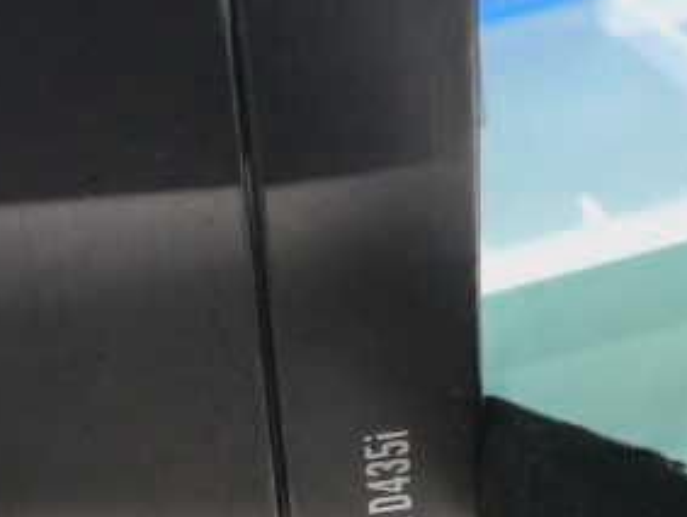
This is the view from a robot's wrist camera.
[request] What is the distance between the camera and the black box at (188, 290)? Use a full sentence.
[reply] Seen from the camera, the black box at (188, 290) lies at a depth of 14.4 cm.
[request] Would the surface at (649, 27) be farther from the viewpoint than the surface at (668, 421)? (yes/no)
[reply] no
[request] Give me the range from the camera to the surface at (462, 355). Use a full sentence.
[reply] The z-distance from the camera to the surface at (462, 355) is 15.1 cm.
